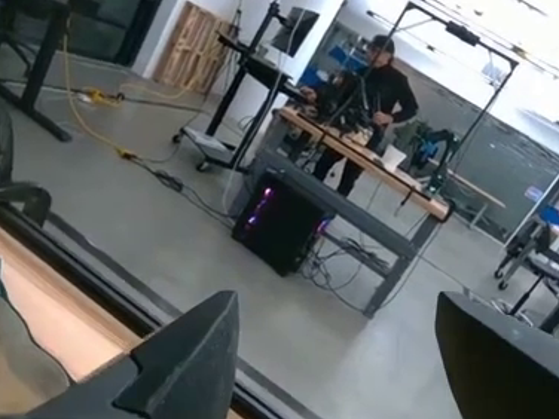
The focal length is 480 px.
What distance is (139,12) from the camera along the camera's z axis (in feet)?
17.279

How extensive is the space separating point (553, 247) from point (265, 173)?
3.091 meters

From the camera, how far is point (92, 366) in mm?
439

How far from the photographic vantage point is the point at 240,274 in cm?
272.0

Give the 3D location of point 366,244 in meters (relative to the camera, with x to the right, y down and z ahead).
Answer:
(0.606, 0.243, 3.315)

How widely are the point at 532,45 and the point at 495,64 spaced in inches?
57.61

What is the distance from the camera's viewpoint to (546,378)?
6.6 centimetres

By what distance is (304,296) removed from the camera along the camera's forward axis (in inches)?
113.97

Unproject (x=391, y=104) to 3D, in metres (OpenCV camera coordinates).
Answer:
(0.813, -0.755, 3.465)

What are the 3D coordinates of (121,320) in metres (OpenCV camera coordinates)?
(-0.166, 0.116, 0.507)

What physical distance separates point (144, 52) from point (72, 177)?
122.03 inches

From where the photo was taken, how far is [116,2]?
491.1cm

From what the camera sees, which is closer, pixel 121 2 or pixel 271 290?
pixel 271 290

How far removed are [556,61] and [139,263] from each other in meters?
4.492

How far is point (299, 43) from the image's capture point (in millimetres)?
3563

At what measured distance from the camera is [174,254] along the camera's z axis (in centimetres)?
253.9

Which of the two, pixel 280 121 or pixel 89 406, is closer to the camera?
pixel 89 406

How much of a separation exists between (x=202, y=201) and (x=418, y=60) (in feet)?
6.783

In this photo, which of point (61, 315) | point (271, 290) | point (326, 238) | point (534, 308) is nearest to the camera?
point (61, 315)

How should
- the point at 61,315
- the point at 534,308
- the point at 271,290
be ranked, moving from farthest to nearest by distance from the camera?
the point at 534,308
the point at 271,290
the point at 61,315

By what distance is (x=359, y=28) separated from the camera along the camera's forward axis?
16.495 feet

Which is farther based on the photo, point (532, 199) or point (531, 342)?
point (532, 199)

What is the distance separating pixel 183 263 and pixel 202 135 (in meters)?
1.786
